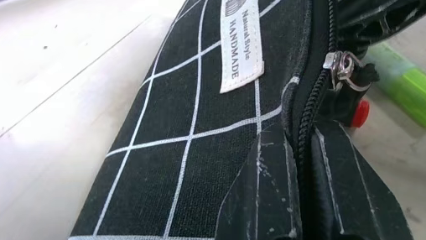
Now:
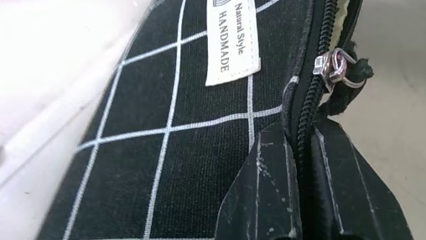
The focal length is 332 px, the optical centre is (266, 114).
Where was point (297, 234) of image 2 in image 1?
on the gripper
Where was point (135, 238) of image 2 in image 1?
moved
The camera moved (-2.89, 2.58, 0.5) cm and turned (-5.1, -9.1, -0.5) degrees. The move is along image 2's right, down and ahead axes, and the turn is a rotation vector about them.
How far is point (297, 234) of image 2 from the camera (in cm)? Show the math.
Match in image 1: it moves with the camera, so can't triangulate
Depth ≈ 5.7 cm
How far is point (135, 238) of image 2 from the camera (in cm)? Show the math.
Match in image 1: it moved, so can't triangulate
Depth ≈ 11.1 cm
